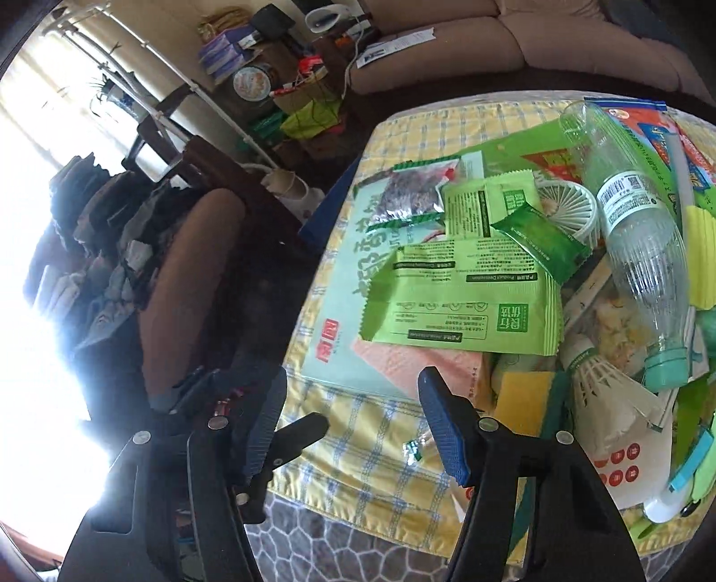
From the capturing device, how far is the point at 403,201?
0.20 m

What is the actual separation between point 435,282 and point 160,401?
0.741 ft

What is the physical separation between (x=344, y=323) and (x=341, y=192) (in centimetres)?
76.1

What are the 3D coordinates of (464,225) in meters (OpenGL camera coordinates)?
(0.074, 0.047, -0.168)

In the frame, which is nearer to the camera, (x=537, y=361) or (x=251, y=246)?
(x=537, y=361)

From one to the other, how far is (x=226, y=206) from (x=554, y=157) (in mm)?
737

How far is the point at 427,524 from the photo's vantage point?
14.4 cm

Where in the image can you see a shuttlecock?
(600,381)

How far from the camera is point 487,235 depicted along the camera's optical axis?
154 millimetres

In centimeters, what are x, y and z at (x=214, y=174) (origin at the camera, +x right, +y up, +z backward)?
(-37.8, 34.0, -64.1)

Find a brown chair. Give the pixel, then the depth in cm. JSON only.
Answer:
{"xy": [188, 278], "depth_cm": 59.5}

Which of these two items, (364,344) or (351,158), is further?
(351,158)

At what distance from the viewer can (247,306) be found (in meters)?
0.76

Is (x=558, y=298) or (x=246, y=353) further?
(x=246, y=353)

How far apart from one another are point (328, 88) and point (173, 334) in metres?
1.04

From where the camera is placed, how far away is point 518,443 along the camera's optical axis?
62 mm

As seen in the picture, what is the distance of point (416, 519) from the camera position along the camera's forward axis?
15.0cm

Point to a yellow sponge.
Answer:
(524, 403)

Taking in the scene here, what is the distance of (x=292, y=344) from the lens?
0.945ft

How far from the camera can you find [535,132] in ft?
0.67
